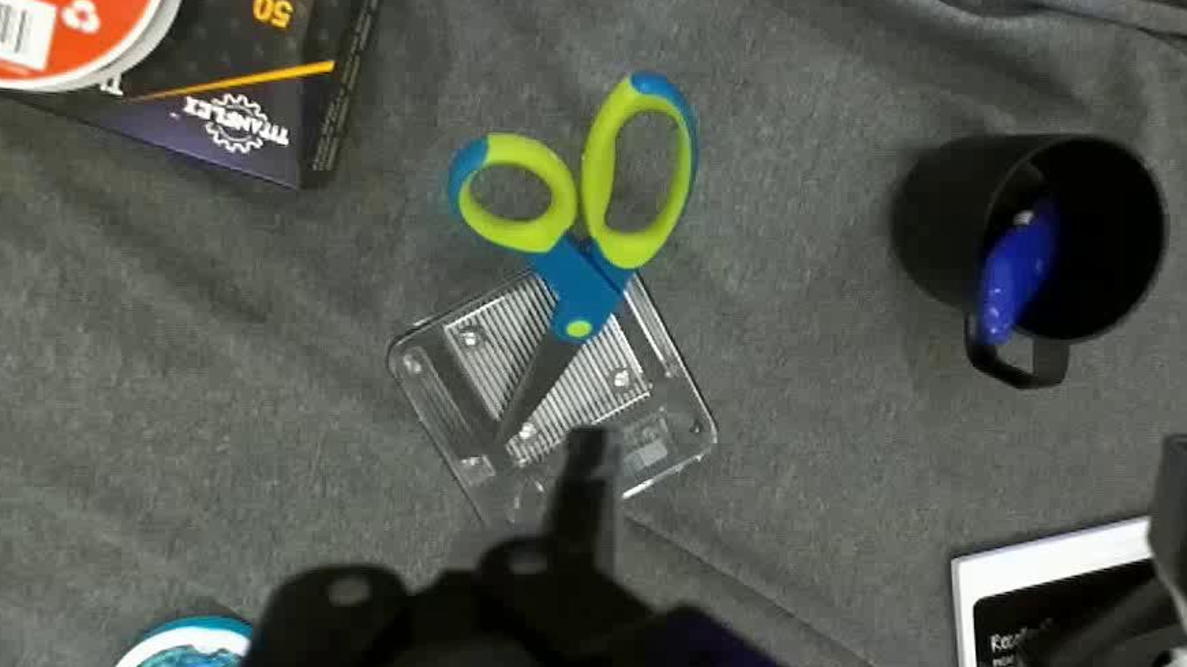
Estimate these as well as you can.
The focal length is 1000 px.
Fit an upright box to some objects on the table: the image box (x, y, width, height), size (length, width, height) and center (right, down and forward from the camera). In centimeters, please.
- black mug: [892, 135, 276, 254]; [11.5, 9.6, 8.1]; [19.2, -3.4, 44.5] cm

